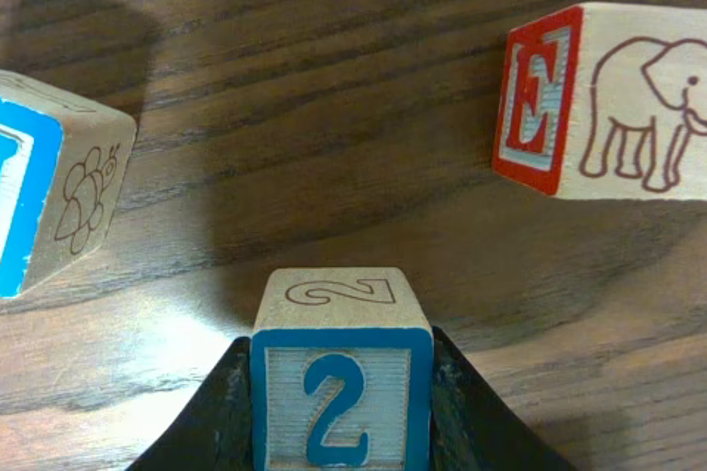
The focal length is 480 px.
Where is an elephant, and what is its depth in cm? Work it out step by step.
Location: (635, 99)
Edge pixels: (649, 191), (685, 39)
Size in the image = √((685 - 649)² + (191 - 39)²) = 156 px
Actual size ≈ 2.2 cm
Distance = focal length × actual size / size in the image = 480 × 2.2 / 156 = 6.8 cm
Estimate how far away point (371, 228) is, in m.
0.10
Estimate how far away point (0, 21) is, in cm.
9.3
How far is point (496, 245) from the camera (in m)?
0.10
